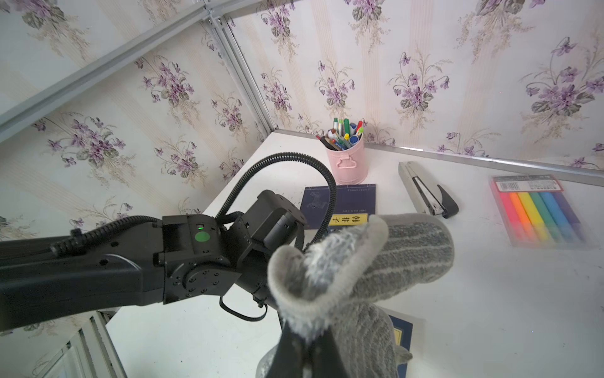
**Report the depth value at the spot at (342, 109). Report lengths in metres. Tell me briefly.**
Close to 0.604m.

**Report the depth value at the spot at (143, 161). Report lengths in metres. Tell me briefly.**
Close to 0.578m.

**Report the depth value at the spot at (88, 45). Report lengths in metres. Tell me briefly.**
Close to 0.455m.

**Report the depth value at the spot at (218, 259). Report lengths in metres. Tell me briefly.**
Close to 0.200m.

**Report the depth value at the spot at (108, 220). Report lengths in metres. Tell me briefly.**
Close to 0.546m.

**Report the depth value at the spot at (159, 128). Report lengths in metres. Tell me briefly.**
Close to 0.591m.

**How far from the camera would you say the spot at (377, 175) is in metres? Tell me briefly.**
Estimated at 0.530m.

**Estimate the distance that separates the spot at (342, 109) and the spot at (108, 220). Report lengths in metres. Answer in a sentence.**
I'd say 0.682m.

